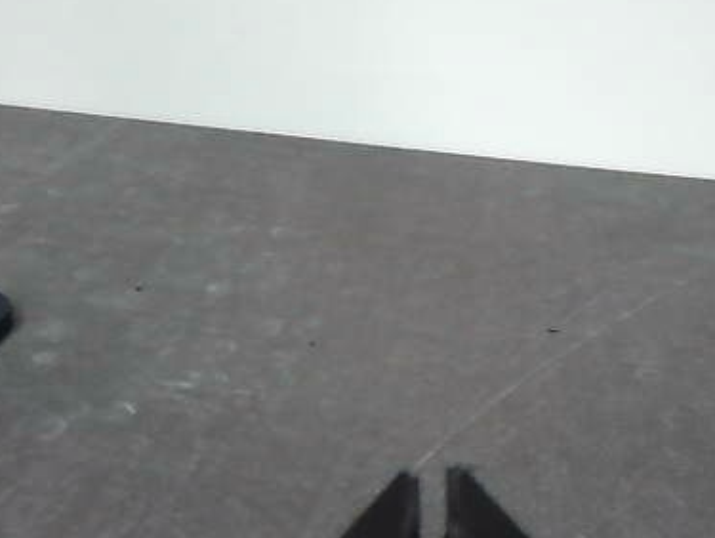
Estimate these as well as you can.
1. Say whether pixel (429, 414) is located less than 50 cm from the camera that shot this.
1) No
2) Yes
2
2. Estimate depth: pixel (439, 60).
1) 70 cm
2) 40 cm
1
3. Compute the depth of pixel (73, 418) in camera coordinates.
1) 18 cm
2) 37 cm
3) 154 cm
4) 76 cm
2
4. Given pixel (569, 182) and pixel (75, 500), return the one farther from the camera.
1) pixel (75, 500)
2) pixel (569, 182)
2
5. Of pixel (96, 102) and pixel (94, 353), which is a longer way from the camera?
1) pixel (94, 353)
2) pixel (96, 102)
2
